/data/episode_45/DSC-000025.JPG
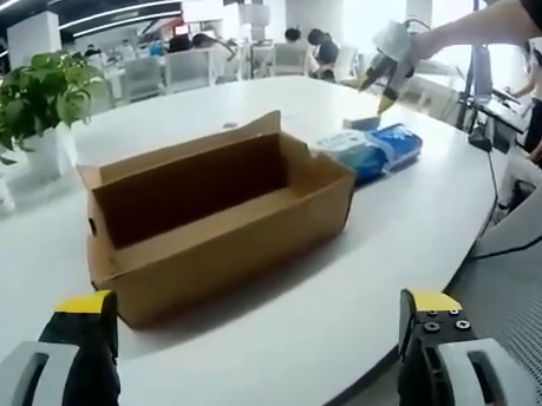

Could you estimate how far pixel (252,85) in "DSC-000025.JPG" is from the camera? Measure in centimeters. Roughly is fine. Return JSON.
{"value_cm": 107}
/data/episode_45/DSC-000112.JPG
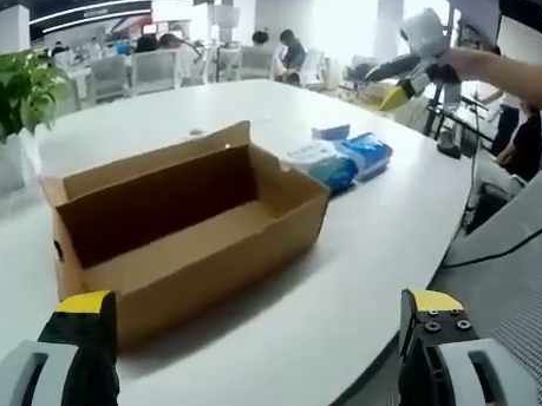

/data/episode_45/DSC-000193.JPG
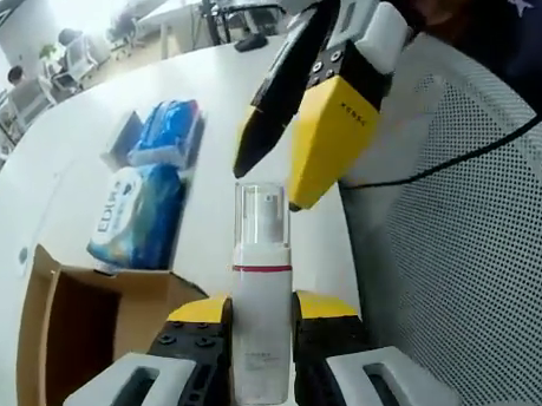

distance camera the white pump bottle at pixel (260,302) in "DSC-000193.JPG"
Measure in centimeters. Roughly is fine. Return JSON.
{"value_cm": 11}
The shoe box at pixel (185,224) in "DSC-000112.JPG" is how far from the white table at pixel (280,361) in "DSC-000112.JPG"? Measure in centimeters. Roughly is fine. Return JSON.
{"value_cm": 22}
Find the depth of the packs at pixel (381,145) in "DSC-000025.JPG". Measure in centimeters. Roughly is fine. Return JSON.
{"value_cm": 42}
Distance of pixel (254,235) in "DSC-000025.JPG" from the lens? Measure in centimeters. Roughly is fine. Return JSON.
{"value_cm": 23}
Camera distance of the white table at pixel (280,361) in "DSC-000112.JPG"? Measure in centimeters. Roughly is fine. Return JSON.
{"value_cm": 21}
